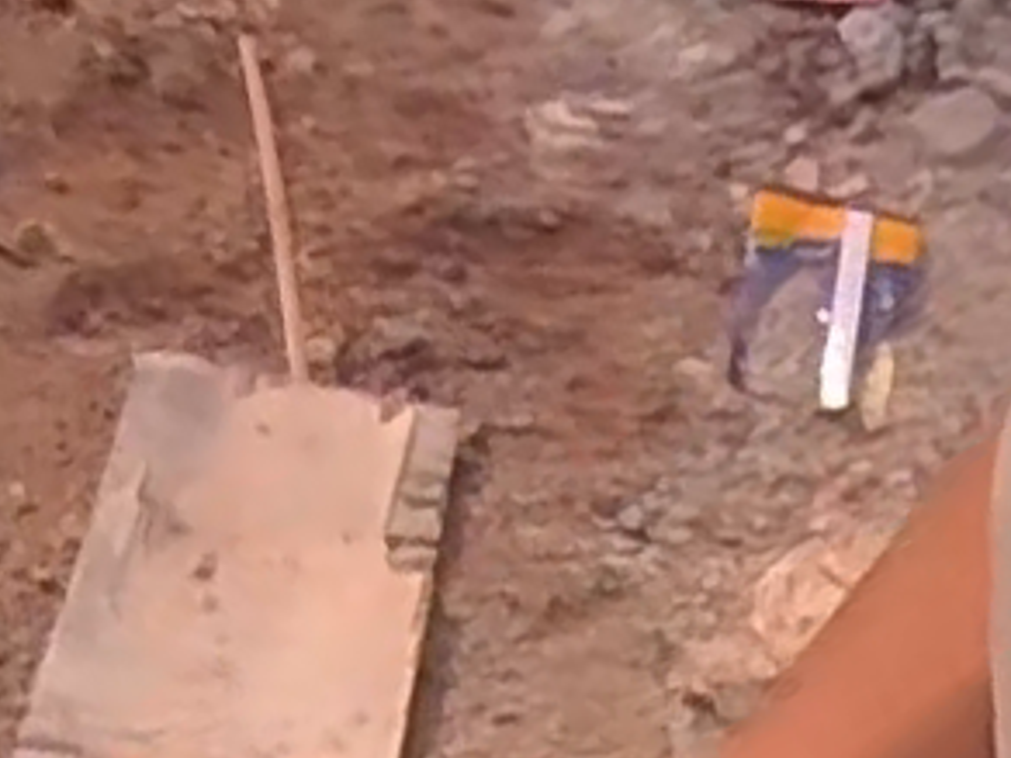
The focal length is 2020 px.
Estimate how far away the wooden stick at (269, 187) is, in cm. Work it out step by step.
Endpoints: (248, 32), (303, 384)
Real span: about 14.2 cm
Span in pixels = sqrt((303 - 248)^2 + (384 - 32)^2) = 356 px
Distance from the camera = focal length * real span / span in pixels = 2020 * 14.2 / 356 = 80.6 cm
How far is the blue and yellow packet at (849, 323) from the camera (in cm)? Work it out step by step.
Endpoints: (875, 209), (821, 416)
Real span: about 8.3 cm
Span in pixels = sqrt((875 - 821)^2 + (416 - 209)^2) = 214 px
Distance from the camera = focal length * real span / span in pixels = 2020 * 8.3 / 214 = 78.3 cm
